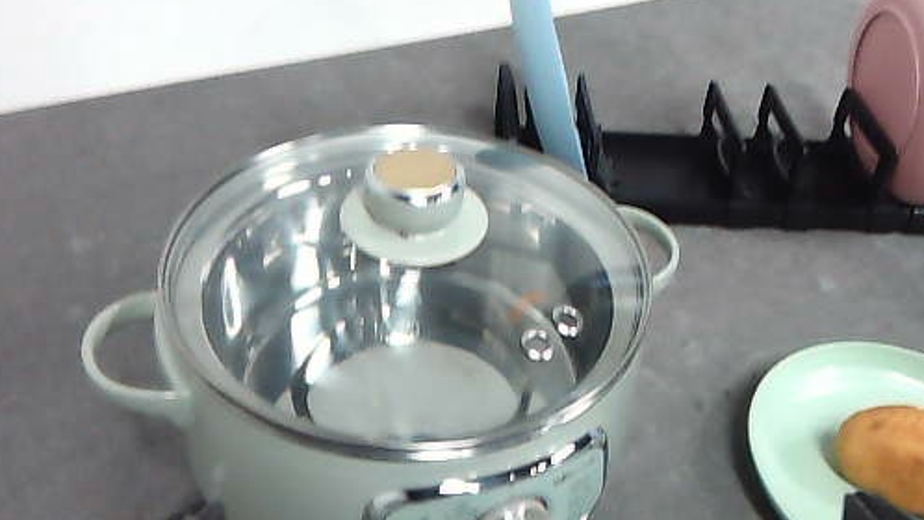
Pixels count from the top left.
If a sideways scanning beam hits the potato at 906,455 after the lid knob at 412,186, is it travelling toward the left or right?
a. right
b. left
a
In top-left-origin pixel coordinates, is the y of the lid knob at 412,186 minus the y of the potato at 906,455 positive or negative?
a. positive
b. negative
b
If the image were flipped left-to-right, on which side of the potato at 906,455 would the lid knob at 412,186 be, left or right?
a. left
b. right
b
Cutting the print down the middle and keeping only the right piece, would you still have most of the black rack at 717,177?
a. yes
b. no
a
